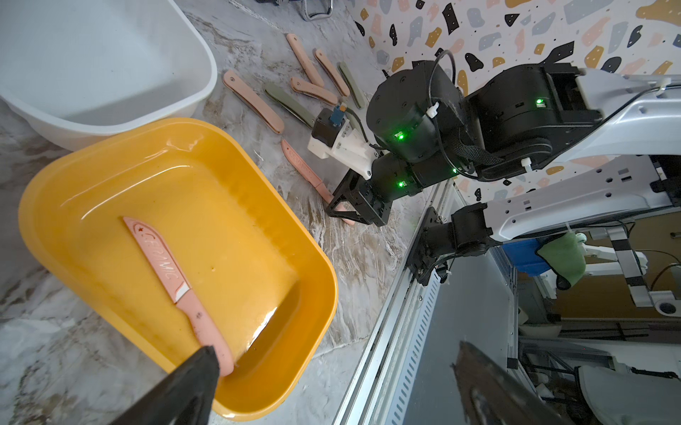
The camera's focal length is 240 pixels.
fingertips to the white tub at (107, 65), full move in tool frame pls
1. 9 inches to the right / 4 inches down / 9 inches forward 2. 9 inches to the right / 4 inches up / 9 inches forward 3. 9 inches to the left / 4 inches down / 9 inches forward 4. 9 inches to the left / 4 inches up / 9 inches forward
4
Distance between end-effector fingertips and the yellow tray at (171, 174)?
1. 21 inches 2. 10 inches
2
